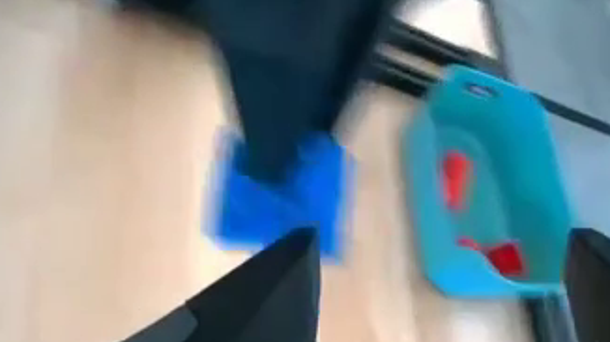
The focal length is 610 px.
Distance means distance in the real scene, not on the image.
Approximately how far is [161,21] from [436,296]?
0.320 metres

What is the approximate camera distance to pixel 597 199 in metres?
2.367

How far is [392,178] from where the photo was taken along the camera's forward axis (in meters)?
0.549

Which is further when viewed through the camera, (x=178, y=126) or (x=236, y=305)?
(x=178, y=126)

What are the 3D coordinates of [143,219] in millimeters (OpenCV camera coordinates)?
(-103, 31, 409)

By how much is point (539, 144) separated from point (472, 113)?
0.075 metres

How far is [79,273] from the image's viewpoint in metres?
0.374

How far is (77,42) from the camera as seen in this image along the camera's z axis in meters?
0.437

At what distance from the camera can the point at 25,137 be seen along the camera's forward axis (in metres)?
0.391

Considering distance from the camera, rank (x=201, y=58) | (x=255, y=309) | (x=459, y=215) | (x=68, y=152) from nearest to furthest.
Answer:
(x=255, y=309), (x=68, y=152), (x=201, y=58), (x=459, y=215)

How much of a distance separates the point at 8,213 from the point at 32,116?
66mm

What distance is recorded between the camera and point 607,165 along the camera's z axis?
2.516m

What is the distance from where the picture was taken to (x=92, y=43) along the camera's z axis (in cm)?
44.2

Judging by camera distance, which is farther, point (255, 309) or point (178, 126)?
point (178, 126)

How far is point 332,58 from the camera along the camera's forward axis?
0.145 metres

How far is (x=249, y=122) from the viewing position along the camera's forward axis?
0.154 meters

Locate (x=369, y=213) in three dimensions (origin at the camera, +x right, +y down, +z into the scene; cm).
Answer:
(5.7, 3.7, 51.7)

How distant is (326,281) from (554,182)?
25.8cm

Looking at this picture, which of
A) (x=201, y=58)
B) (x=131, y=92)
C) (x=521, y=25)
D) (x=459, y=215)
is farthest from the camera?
(x=521, y=25)

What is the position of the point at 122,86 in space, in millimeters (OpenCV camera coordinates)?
(-125, -59, 441)

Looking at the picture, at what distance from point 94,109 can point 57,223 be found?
8.5cm

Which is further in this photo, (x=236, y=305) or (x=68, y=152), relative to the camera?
(x=68, y=152)

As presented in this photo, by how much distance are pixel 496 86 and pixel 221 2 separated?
48.8 centimetres
